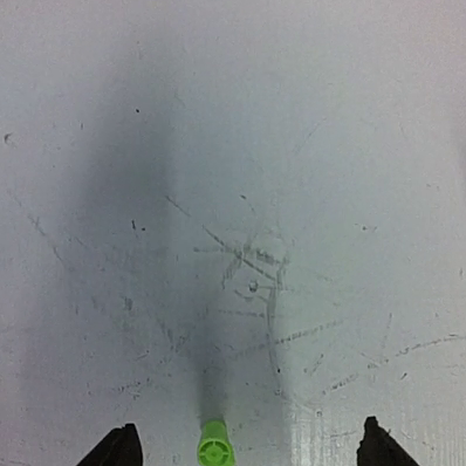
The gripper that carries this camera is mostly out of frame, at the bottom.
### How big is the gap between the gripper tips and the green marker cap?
40 mm.

